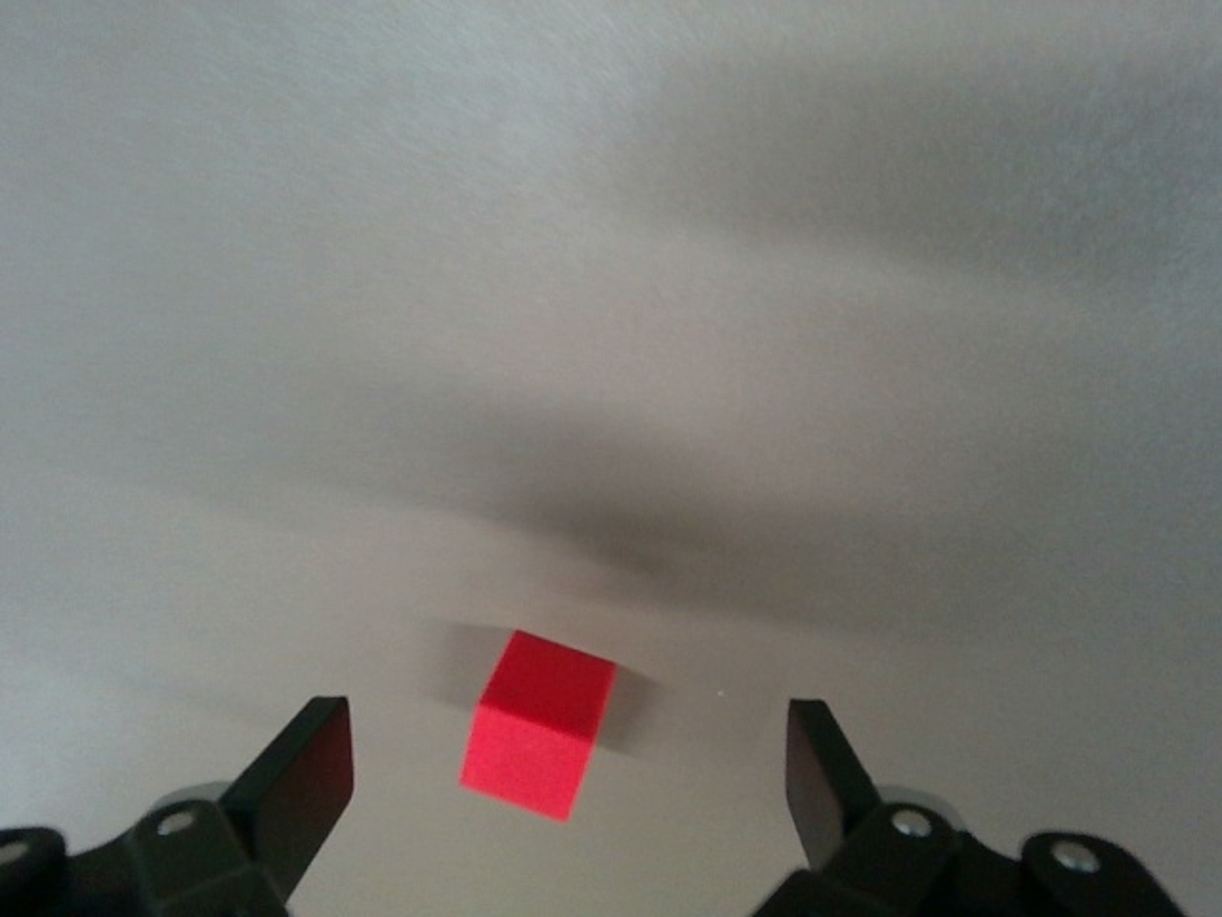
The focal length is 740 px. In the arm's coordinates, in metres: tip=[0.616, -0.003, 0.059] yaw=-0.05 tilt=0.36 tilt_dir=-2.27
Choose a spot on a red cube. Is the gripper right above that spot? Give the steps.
Red cube: pixel (541, 707)
Where the gripper would land: (622, 612)
Offset right in the picture ≈ -0.019 m
Offset up in the picture ≈ -0.020 m
Picture right, in the arm's axes = (cos(yaw), sin(yaw)) = (cos(-0.05), sin(-0.05)) = (0.999, -0.050)
Picture up, in the arm's axes = (-sin(yaw), cos(yaw)) = (0.050, 0.999)
Move = offset right × picture right + offset up × picture up = -0.019 × (0.999, -0.050) + (-0.020) × (0.050, 0.999) = (-0.020, -0.019) m
Goal = tip + move = (0.616, -0.003) + (-0.020, -0.019) = (0.596, -0.022) m
Distance to move = √((-0.020)² + (-0.019)²) = 0.028 m
Lined up (within 0.02 m)? 0.028 ≥ 0.02, so no
